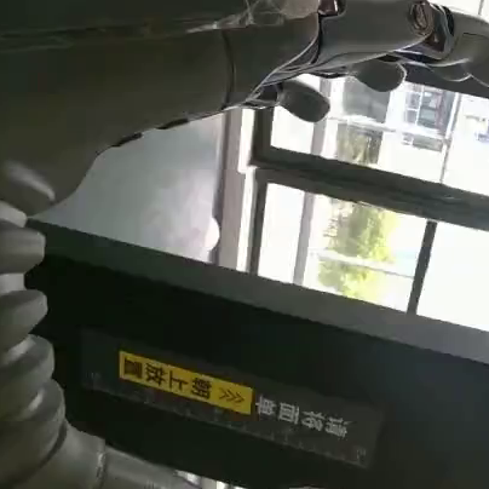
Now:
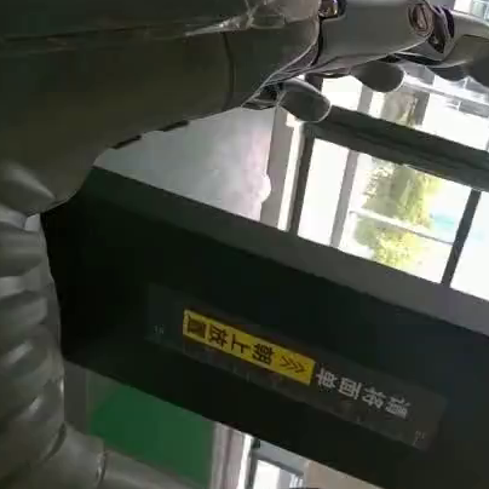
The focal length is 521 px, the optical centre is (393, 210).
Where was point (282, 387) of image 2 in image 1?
[222, 420]
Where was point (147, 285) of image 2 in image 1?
[81, 329]
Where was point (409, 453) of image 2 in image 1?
[353, 473]
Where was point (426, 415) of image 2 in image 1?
[365, 432]
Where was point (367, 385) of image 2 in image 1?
[305, 408]
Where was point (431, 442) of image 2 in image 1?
[373, 459]
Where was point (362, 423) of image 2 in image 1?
[304, 447]
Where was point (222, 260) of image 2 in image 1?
[154, 298]
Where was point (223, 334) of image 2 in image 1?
[160, 372]
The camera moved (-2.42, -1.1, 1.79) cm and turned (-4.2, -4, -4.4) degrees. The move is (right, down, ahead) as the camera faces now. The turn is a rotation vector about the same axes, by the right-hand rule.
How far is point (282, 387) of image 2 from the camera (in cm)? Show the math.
Same point in image 1: (222, 420)
Lens distortion: small
Without the rotation = (222, 420) rotated by (4.2, 4, 4.4) degrees = (252, 361)
Parallax in x = 252 - 282 = -30 px
Pixels from centre = 252 - 393 = -141 px
Depth = (focal length * move right - pixels from centre * move ahead) / parallax = (521 * (-2.42) - (-141) * 1.79) / (-30) = (-1260.82 - (-252.39)) / (-30) = -1008.43 / (-30) = 33.6 cm
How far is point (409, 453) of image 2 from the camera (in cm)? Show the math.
Same point in image 1: (353, 473)
Lens distortion: small
Without the rotation = (353, 473) rotated by (4.2, 4, 4.4) degrees = (372, 423)
Parallax in x = 372 - 409 = -37 px
Pixels from centre = 372 - 393 = -21 px
Depth = (focal length * move right - pixels from centre * move ahead) / parallax = (521 * (-2.42) - (-21) * 1.79) / (-37) = (-1260.82 - (-37.59)) / (-37) = -1223.23 / (-37) = 33.1 cm
